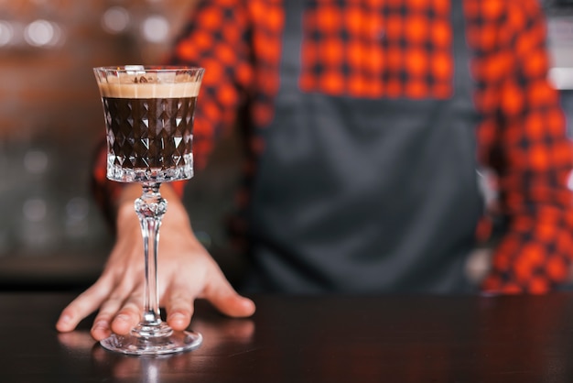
Please report the distance between the lens and the glass foot.
A) 41.3 cm
B) 89.9 cm
Answer: B) 89.9 cm
What's the depth of the glass stem in this frame?
A) 92.1 cm
B) 48.9 cm
Answer: A) 92.1 cm
Based on this photo, what's the distance between the coffee foam layer seen at column 149, row 90 and the glass stem seen at column 151, row 242?
A) 7.1 cm
B) 10.5 cm
C) 15.5 cm
Answer: B) 10.5 cm
Give me the range from the camera to the cocktail glass.
A) 91.1 cm
B) 56.4 cm
Answer: A) 91.1 cm
Judging from the image, how far is the glass foot seen at column 153, row 343 from the spot at pixel column 168, row 289?
A) 9.3 cm
B) 13.1 cm
Answer: A) 9.3 cm
Work out how far the coffee foam layer is from the camera's viewpoint.
A) 196.6 cm
B) 90.0 cm
C) 41.2 cm
Answer: B) 90.0 cm
